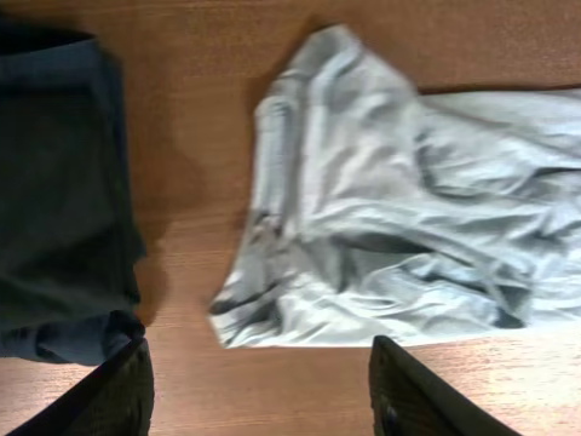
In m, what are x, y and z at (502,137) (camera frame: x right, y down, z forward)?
(0.153, -0.058, 0.295)

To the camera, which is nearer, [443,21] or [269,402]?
[443,21]

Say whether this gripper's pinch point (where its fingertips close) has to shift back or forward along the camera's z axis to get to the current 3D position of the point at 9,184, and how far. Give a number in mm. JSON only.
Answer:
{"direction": "forward", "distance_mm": 124}

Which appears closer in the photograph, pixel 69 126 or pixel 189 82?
pixel 69 126

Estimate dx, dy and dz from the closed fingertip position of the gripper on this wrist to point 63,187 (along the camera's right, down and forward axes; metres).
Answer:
(-0.129, -0.052, 0.131)

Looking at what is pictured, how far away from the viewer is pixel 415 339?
32.5cm

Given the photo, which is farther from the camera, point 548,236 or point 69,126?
point 548,236

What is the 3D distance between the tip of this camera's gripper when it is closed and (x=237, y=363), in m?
0.255

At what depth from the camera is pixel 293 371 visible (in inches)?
13.13

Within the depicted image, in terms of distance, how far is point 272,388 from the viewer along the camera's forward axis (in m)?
0.337

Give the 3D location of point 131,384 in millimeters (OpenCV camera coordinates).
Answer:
(-33, 34, 78)

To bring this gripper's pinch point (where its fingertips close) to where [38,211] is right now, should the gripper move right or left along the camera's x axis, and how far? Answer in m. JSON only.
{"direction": "left", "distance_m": 0.144}

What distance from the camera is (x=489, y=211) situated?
304 mm

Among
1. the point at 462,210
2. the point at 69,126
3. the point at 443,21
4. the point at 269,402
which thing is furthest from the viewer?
the point at 269,402

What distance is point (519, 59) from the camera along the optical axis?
0.935ft

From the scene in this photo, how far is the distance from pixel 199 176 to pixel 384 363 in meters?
0.235

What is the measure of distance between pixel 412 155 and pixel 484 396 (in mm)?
220

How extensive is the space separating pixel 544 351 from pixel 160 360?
321 mm

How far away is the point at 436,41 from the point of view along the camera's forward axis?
28.0cm

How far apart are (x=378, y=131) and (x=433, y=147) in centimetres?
4.2

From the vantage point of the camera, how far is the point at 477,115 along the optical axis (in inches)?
11.45

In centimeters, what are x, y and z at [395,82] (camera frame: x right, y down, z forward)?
(7.4, -9.6, 28.4)

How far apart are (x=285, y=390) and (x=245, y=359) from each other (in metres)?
0.045

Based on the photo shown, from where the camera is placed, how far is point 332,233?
12.00 inches

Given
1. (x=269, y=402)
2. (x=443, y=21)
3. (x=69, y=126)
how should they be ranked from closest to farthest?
(x=69, y=126), (x=443, y=21), (x=269, y=402)

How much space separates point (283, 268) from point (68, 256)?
154 mm

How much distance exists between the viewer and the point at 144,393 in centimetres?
8.7
